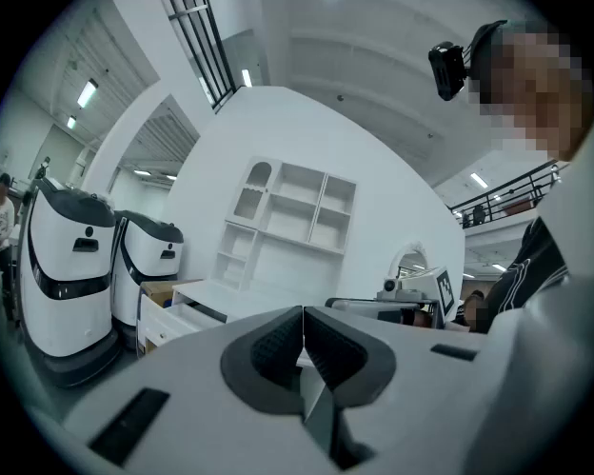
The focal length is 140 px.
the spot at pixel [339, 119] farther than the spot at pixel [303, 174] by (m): 0.32
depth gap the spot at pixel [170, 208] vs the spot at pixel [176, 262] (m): 0.32
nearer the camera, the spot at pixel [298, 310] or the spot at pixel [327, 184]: spot at pixel [298, 310]
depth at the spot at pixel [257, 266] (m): 1.27
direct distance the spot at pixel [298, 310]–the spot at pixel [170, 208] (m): 2.03
